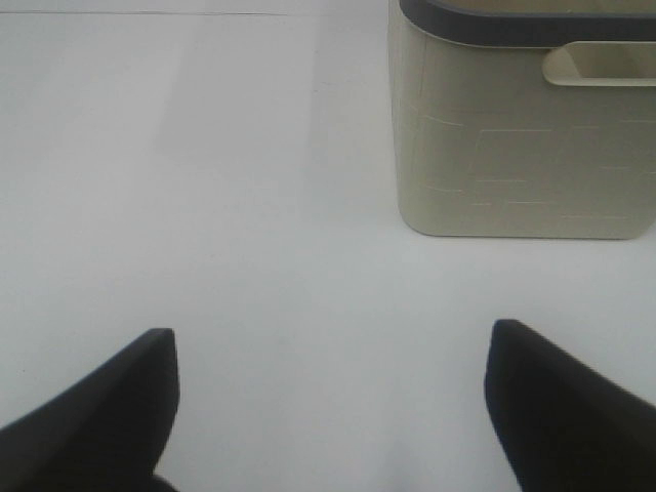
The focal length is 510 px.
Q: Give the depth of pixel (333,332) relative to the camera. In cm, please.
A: 38.4 centimetres.
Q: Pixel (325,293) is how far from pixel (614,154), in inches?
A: 8.9 inches.
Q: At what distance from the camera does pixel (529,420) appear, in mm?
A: 100 millimetres.
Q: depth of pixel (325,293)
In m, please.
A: 0.406 metres.
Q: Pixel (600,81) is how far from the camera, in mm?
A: 296 millimetres.
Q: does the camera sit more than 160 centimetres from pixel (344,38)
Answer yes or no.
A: No.
